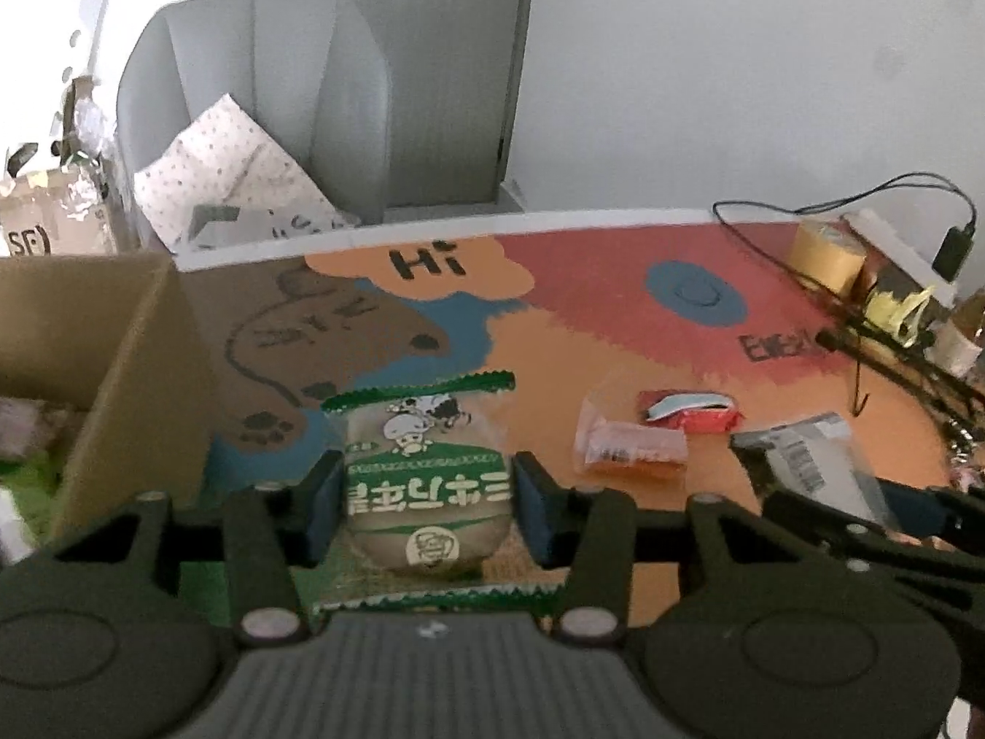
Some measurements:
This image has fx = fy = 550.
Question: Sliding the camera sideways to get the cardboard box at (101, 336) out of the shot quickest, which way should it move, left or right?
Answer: right

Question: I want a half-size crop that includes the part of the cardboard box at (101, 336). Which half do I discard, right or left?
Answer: right

